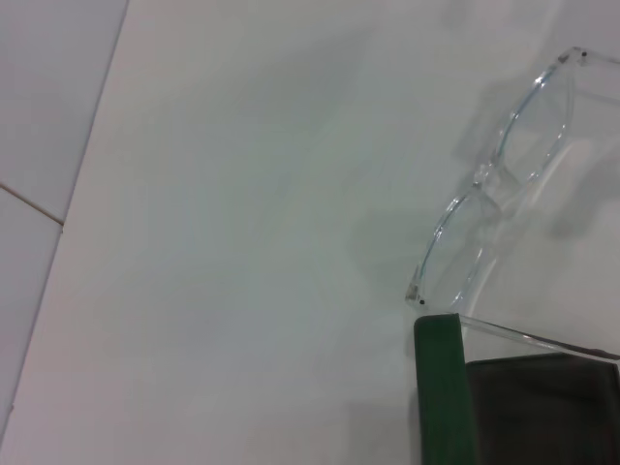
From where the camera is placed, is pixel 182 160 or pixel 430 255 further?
pixel 182 160

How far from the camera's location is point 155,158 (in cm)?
46.2

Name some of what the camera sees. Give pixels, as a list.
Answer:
- glasses (484, 232)

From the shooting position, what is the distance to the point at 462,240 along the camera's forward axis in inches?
12.33

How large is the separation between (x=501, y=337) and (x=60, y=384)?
10.96 inches

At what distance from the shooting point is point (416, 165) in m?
0.35

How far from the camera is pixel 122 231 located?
43.7 cm

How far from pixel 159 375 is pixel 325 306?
113mm

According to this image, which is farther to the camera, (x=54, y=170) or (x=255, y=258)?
(x=54, y=170)

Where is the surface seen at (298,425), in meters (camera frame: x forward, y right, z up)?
(0.303, -0.002, -0.098)

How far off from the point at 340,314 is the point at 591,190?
0.465ft

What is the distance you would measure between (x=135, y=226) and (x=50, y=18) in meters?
0.19

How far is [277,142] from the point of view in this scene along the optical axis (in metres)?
0.41

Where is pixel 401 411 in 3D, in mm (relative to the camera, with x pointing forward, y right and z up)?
(284, 47, -84)

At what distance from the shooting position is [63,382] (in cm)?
38.9

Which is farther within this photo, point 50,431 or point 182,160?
point 182,160

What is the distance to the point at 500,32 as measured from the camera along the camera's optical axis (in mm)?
370

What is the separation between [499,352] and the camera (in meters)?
0.28
